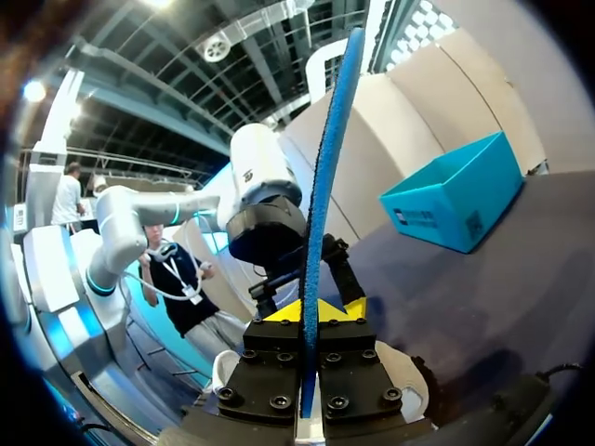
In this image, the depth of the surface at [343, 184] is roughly 1790 millimetres.
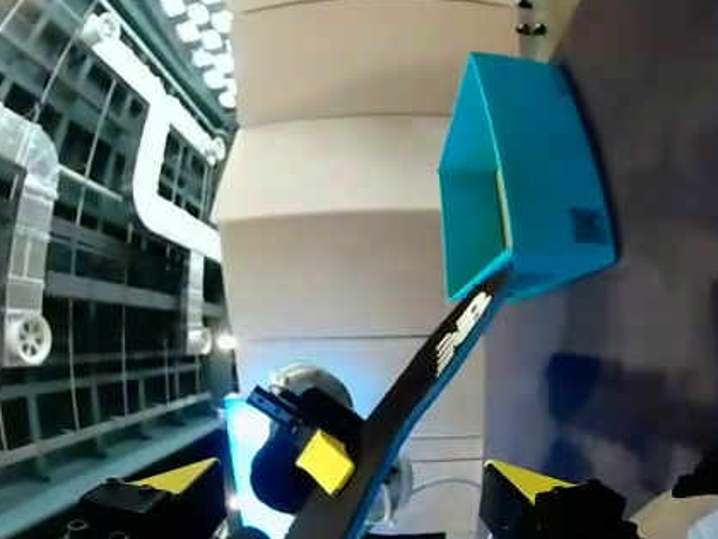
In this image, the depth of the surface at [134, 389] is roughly 4998 millimetres.
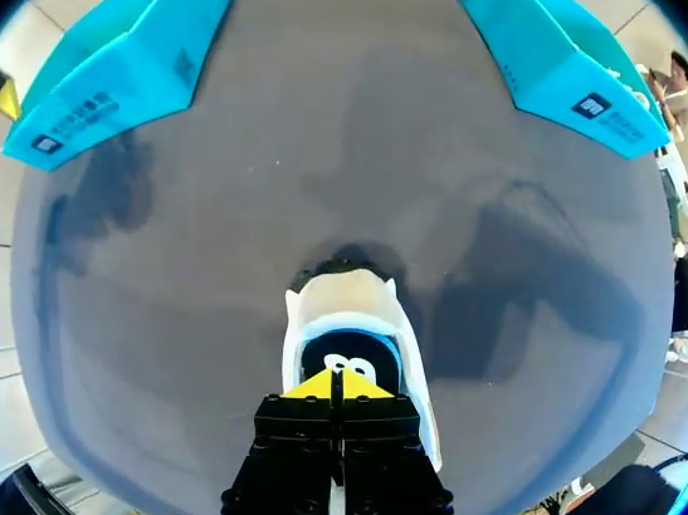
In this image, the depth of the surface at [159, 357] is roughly 218 millimetres.
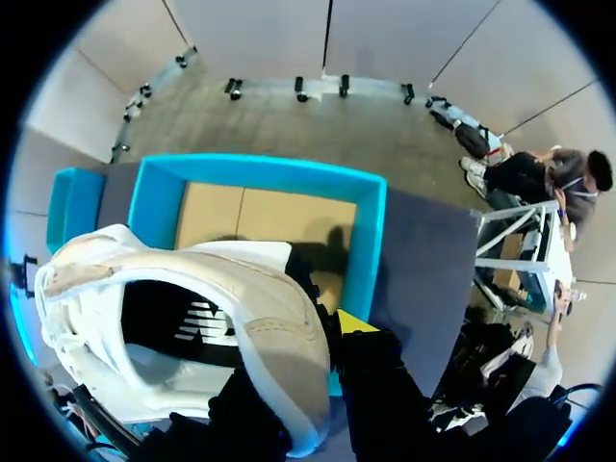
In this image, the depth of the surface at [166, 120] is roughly 1115 millimetres.
